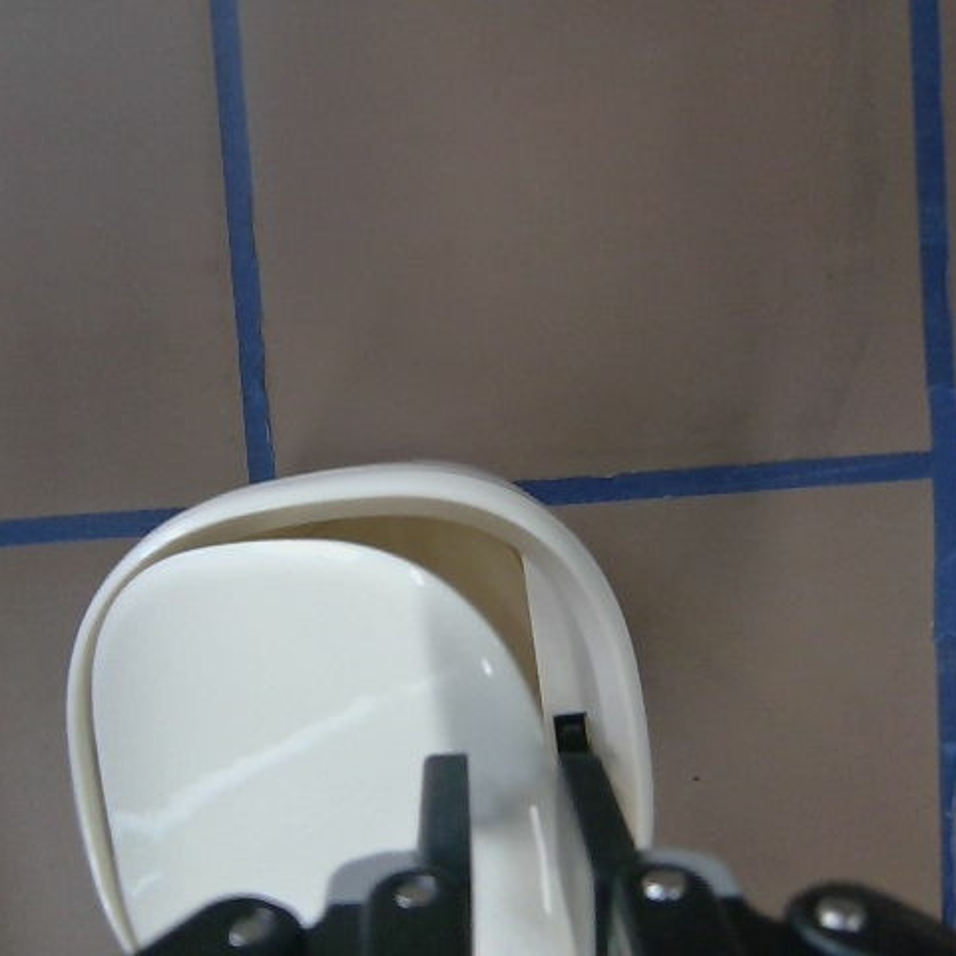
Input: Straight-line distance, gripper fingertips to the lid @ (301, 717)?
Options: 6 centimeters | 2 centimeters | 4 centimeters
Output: 6 centimeters
